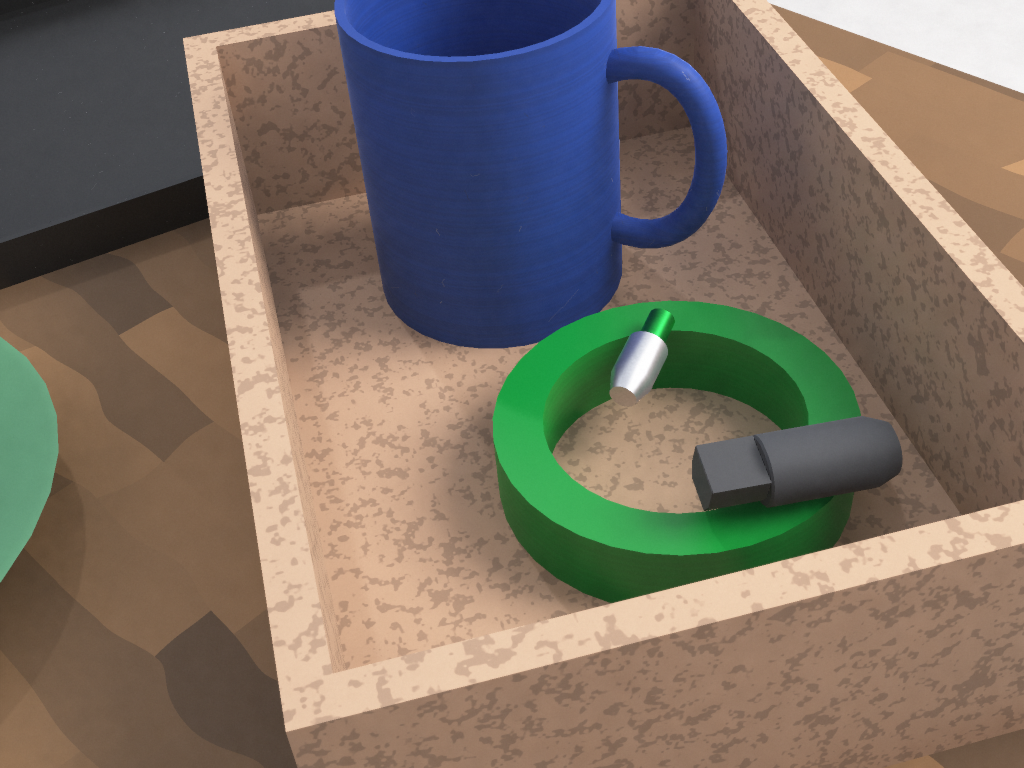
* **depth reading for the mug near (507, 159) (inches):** 16
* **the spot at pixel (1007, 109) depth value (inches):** 21
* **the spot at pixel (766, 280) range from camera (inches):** 18
